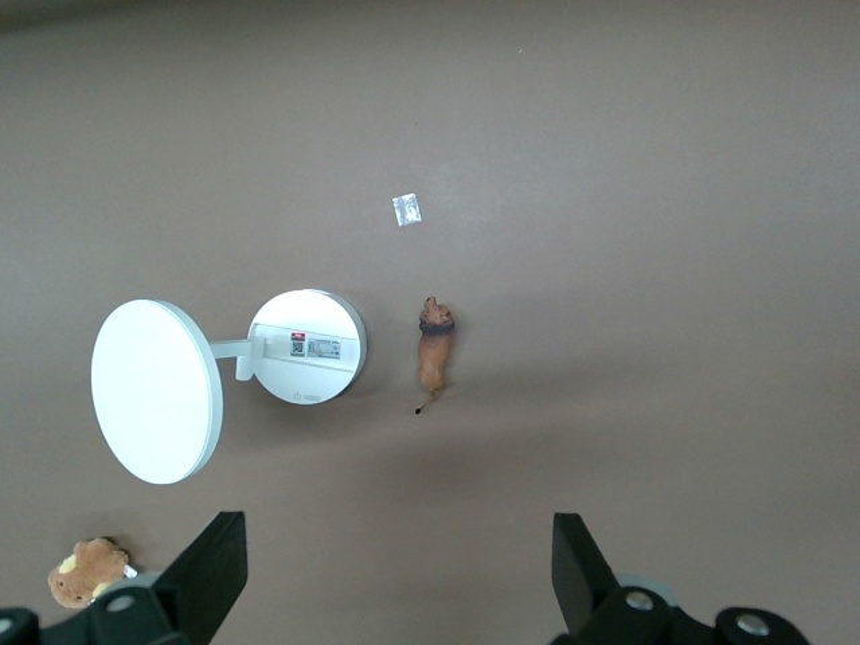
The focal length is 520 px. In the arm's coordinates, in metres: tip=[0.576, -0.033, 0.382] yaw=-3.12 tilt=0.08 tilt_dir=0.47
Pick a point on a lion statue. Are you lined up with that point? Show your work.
Lion statue: pixel (433, 352)
Spot straight below the gripper: (448, 349)
Error right in the image ~ -0.014 m
Error up in the image ~ -0.002 m
Image right, in the arm's axes = (cos(yaw), sin(yaw)) = (cos(-3.12), sin(-3.12)) = (-1.000, -0.022)
Image up, in the arm's axes = (-sin(yaw), cos(yaw)) = (0.022, -1.000)
Move = error right * image right + error up * image up = -0.014 * (-1.000, -0.022) + (-0.002) * (0.022, -1.000) = (0.014, 0.002) m
Target = tip + move = (0.576, -0.033) + (0.014, 0.002) = (0.590, -0.031) m
Length of the move = sqrt(0.014**2 + 0.002**2) = 0.014 m
Lined up (within 0.02 m)? 0.014 < 0.02, so yes
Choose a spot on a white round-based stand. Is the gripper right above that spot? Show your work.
White round-based stand: pixel (305, 347)
Spot straight below the gripper: (448, 349)
Error right in the image ~ -0.148 m
Error up in the image ~ 0.000 m
Image right, in the arm's axes = (cos(yaw), sin(yaw)) = (cos(-3.12), sin(-3.12)) = (-1.000, -0.022)
Image up, in the arm's axes = (-sin(yaw), cos(yaw)) = (0.022, -1.000)
Move = error right * image right + error up * image up = -0.148 * (-1.000, -0.022) + 0.000 * (0.022, -1.000) = (0.148, 0.003) m
Target = tip + move = (0.576, -0.033) + (0.148, 0.003) = (0.724, -0.030) m
Length of the move = sqrt(0.148**2 + 0.003**2) = 0.148 m
Lined up (within 0.02 m)? 0.148 >= 0.02, so no
